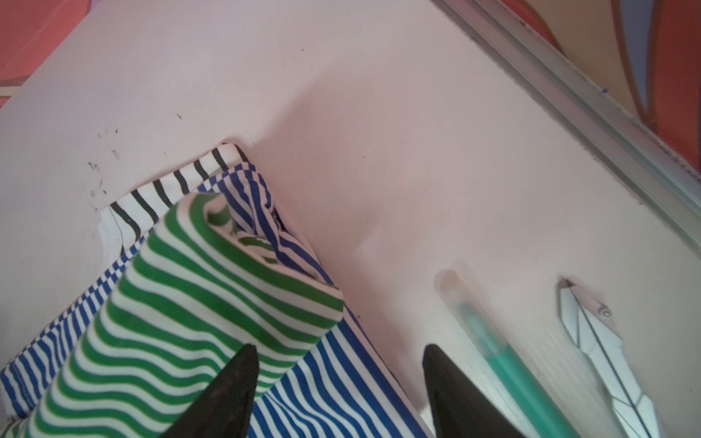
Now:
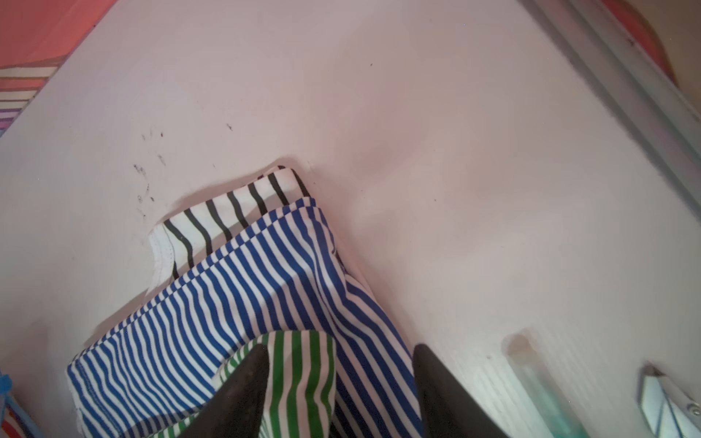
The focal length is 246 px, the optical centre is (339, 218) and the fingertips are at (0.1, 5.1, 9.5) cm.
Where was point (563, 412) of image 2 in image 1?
[490, 334]
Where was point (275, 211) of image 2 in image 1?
[215, 176]
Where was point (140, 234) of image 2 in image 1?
[91, 228]
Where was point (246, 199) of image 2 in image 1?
[193, 176]
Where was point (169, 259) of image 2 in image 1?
[117, 244]
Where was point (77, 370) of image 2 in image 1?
[12, 373]
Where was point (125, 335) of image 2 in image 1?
[64, 326]
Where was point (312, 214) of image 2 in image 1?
[250, 176]
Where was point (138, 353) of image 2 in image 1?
[77, 342]
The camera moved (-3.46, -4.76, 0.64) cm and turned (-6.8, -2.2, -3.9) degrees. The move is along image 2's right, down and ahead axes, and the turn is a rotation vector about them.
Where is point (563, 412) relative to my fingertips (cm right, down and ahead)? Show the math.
Match in image 1: (490, 334)
Lens distortion: small
Corrected for the turn = (490, 334) rotated by (6.8, 2.2, 3.9) degrees = (488, 312)
Shift in y = 312 - 412 = -100 px
Pixels from centre = 312 - 218 = 94 px
Depth = (focal length * move down - pixels from centre * move ahead) / shift = (246 * (-4.76) - 94 * 0.64) / (-100) = (-1170.96 - 60.16) / (-100) = -1231.12 / (-100) = 12.3 cm
Right of the camera ≈ 11.3 cm
Down from the camera ≈ 9.1 cm
From the fingertips = (right, down, depth) - fingertips = (11.3, 9.1, 12.3) - (0.1, 5.1, 9.5) = (11.2, 4.0, 2.8) cm
Between the fingers? no
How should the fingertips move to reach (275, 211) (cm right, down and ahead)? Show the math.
Match in image 1: (215, 176)
Lens distortion: small
Corrected for the turn = (215, 176) rotated by (6.8, 2.2, 3.9) degrees = (227, 138)
Shift in y = 138 - 211 = -73 px
Pixels from centre = 138 - 218 = -80 px
Depth = (focal length * move down - pixels from centre * move ahead) / shift = (246 * (-4.76) - (-80) * 0.64) / (-73) = (-1170.96 - (-51.2)) / (-73) = -1119.76 / (-73) = 15.3 cm
Right of the camera = (x - centre x) * depth / focal length = (275 - 339) * 15.3 / 246 = -4.0 cm
Down from the camera = (y - centre y) * depth / focal length = (211 - 218) * 15.3 / 246 = -0.4 cm
From the fingertips = (right, down, depth) - fingertips = (-4.0, -0.4, 15.3) - (0.1, 5.1, 9.5) = (-4.1, -5.5, 5.8) cm
Between the fingers? no
